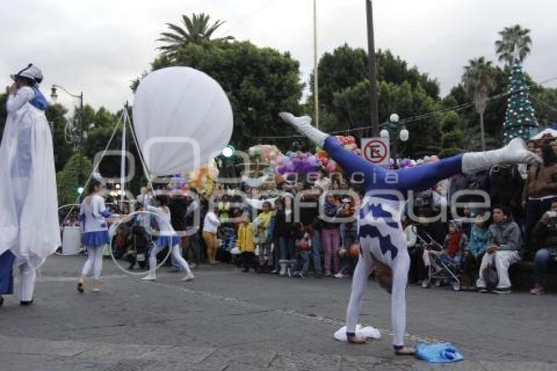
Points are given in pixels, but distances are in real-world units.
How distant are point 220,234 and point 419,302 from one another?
904 centimetres

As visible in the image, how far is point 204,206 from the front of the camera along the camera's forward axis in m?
17.7

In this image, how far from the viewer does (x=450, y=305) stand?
904 cm

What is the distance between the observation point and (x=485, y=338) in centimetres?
652

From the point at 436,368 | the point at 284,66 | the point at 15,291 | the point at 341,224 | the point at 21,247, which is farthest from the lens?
the point at 284,66

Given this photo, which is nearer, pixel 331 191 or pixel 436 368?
pixel 436 368

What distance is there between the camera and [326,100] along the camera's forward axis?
48.1 m

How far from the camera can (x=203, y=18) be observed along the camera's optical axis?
51.8 meters

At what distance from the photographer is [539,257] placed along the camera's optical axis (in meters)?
10.3

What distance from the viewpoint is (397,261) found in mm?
5758

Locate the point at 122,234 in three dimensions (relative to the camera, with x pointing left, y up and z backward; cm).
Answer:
(460, -146, -1873)

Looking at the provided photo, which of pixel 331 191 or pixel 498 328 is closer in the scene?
pixel 498 328

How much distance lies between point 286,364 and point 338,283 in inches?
272

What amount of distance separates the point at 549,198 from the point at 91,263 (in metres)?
7.68

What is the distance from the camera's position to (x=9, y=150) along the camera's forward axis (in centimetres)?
862

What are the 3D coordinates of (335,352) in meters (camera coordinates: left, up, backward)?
(-0.51, -1.49, -5.65)

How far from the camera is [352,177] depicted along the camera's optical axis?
20.2 ft

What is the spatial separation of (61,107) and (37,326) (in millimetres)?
58046

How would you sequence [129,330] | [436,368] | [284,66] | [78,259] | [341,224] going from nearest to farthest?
[436,368]
[129,330]
[341,224]
[78,259]
[284,66]

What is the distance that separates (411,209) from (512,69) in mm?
10437

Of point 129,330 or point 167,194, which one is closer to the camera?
point 129,330

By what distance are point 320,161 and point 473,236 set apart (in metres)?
7.64

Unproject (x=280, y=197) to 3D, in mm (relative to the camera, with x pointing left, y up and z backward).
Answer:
(-51, -269, -14055)
